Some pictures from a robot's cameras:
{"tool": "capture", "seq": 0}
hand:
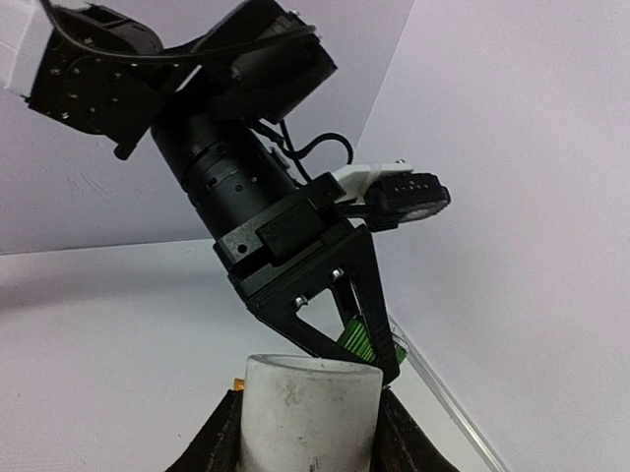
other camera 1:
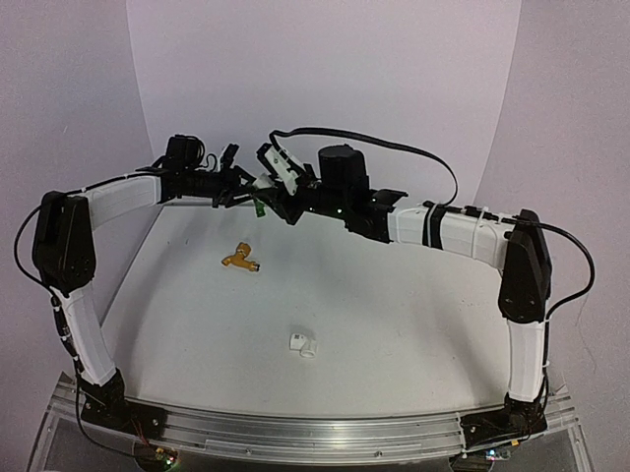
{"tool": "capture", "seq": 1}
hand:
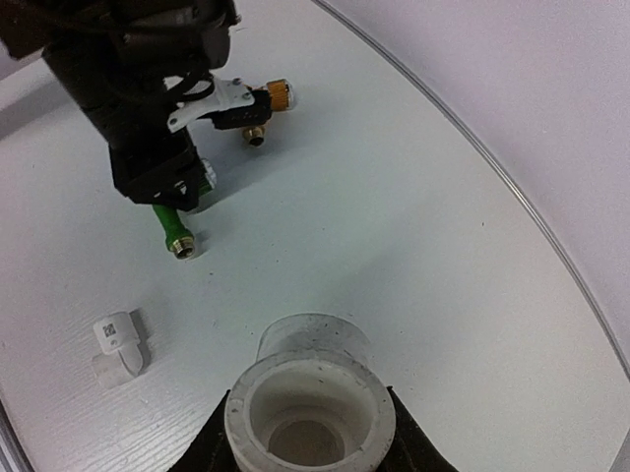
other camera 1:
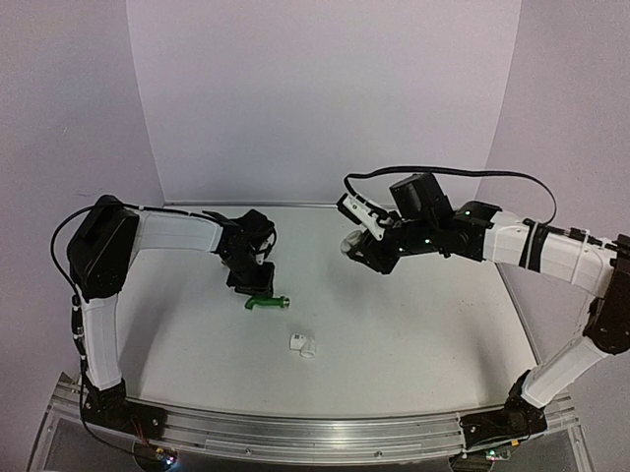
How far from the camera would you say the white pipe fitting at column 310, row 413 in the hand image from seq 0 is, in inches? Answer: Roughly 2.5 inches
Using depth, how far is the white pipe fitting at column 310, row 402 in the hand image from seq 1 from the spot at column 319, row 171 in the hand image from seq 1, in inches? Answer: Roughly 13.4 inches
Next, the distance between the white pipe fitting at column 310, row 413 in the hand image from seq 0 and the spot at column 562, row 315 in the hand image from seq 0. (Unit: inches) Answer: Roughly 17.6 inches
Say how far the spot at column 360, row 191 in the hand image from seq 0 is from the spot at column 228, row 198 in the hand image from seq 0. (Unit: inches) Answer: Roughly 3.1 inches
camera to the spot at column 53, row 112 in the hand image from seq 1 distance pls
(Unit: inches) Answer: Roughly 14.5 inches
